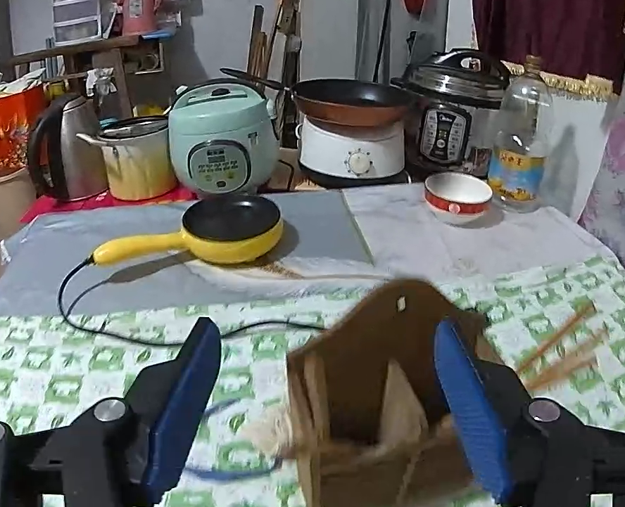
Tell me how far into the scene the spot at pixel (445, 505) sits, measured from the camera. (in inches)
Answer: 12.1 in.
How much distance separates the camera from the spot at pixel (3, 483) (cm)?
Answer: 5.8 cm.
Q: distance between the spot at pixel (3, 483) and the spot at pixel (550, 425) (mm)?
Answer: 109 mm.
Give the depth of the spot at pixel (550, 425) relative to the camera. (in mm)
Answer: 75 mm.
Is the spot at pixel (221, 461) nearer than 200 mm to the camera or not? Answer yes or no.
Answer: No.
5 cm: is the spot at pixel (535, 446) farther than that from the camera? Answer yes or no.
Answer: Yes.
